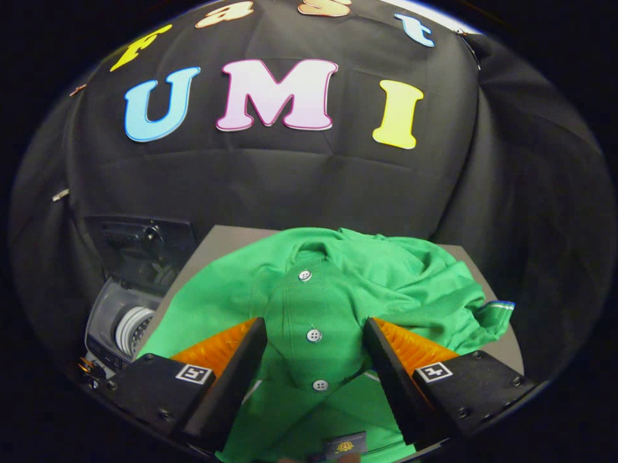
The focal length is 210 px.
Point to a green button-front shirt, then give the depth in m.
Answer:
(350, 283), 0.155 m

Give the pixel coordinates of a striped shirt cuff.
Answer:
(498,308)

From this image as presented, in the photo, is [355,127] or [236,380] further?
[355,127]

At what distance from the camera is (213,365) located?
7.3 cm

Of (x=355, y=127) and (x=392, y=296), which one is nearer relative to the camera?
(x=392, y=296)

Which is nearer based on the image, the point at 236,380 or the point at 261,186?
the point at 236,380

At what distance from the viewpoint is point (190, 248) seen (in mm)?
317

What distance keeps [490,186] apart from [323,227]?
642 millimetres

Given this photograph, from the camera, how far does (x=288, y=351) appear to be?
11.4cm

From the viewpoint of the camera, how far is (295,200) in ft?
2.305

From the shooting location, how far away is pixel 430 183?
0.651 meters

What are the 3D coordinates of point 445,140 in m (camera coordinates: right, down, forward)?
(0.465, -0.370, 0.552)

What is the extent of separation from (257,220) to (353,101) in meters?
0.557

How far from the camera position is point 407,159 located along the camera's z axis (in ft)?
2.034

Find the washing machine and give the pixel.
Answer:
(121,321)

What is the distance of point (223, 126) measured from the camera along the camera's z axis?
525mm

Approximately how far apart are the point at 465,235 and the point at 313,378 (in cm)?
78.3

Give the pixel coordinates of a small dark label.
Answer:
[345,445]

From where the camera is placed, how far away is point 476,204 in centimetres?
56.1

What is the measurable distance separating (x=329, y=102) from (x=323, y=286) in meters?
0.614

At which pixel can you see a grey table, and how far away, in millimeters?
[221,241], 255 millimeters

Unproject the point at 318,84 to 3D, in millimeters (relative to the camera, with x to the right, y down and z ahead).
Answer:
(22, -503, 476)
